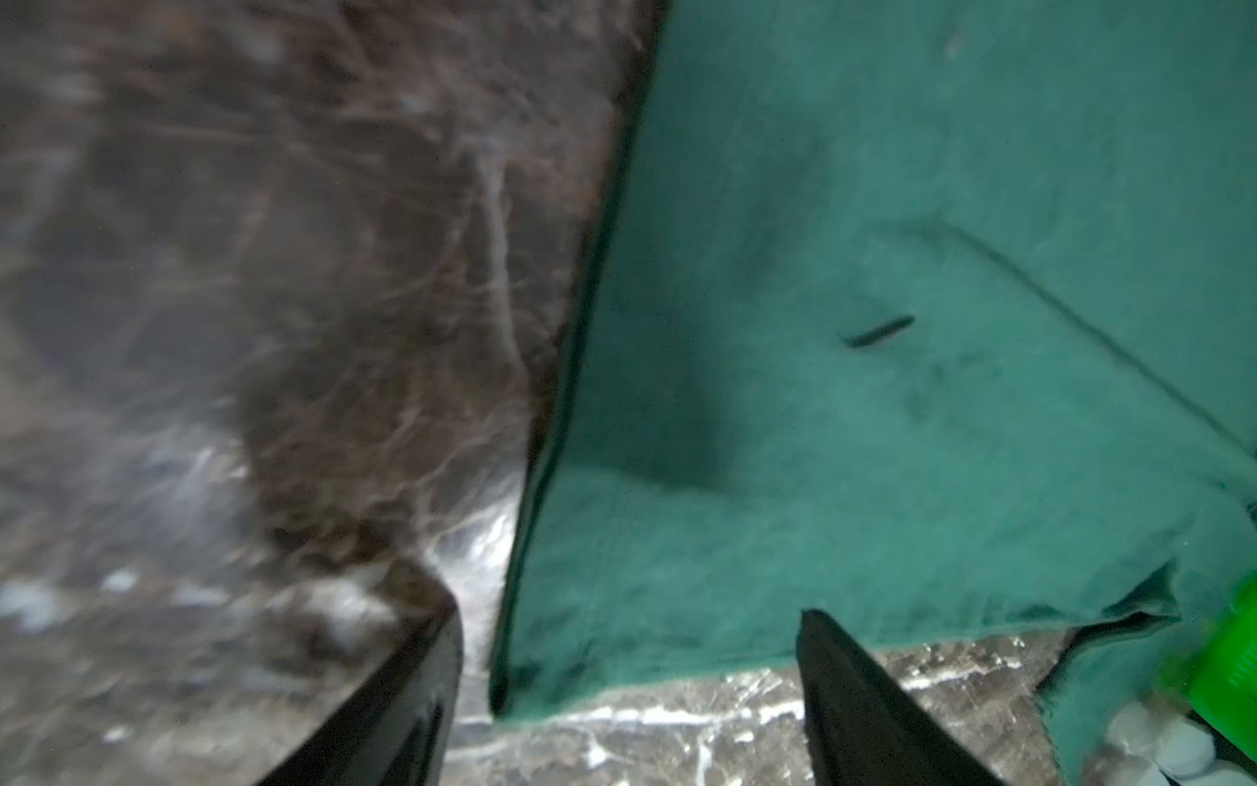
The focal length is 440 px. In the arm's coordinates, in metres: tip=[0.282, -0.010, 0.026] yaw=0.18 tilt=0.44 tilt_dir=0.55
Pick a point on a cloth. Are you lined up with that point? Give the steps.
Cloth: at (905, 411)
Where the gripper would land: (596, 587)
Offset right in the image ~ 0.092 m
Offset up in the image ~ 0.031 m
Image right, in the arm's axes = (cos(yaw), sin(yaw)) = (cos(0.18), sin(0.18)) = (0.984, 0.179)
Image up, in the arm's axes = (-sin(yaw), cos(yaw)) = (-0.179, 0.984)
Move = offset right * image right + offset up * image up = 0.092 * (0.984, 0.179) + 0.031 * (-0.179, 0.984) = (0.085, 0.047) m
Goal = tip + move = (0.282, -0.010) + (0.085, 0.047) = (0.367, 0.037) m
Distance to move = sqrt(0.085**2 + 0.047**2) = 0.097 m
Lined up (within 0.02 m)? 0.097 >= 0.02, so no
